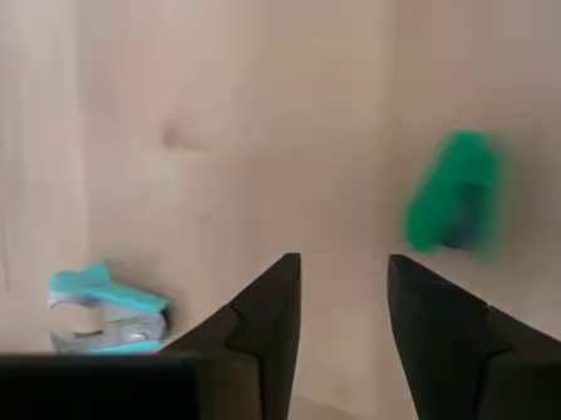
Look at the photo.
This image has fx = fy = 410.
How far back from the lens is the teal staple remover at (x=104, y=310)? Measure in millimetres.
about 198 millimetres
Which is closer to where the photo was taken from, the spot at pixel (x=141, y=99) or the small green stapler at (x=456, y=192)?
the small green stapler at (x=456, y=192)
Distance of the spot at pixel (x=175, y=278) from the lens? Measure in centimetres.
about 18.3 centimetres
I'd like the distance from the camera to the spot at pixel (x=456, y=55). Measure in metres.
about 0.121 metres
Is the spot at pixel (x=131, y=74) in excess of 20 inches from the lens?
no
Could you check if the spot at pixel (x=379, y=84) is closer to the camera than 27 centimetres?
yes
